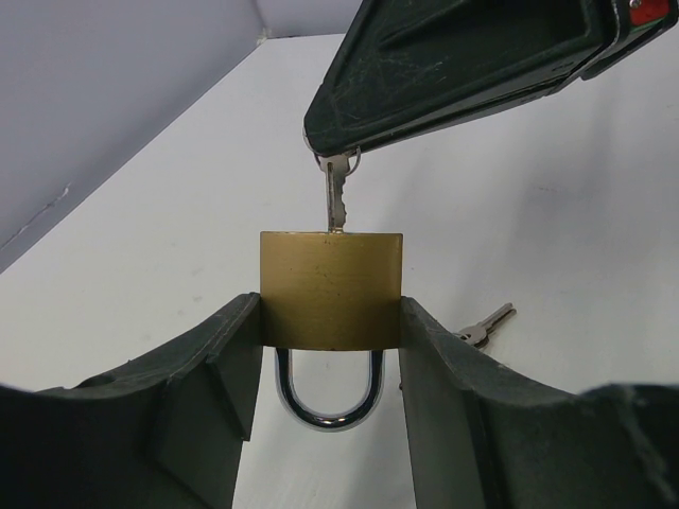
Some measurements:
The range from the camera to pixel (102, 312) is 35.5 centimetres.
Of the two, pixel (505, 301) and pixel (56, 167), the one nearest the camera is pixel (505, 301).
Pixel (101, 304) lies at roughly 36.2 centimetres from the camera.
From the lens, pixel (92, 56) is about 51.4 centimetres away.
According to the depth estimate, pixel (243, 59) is 71.1 centimetres from the camera.
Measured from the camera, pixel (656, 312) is 22.9 centimetres away.
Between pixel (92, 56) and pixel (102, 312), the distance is 35.6 centimetres.
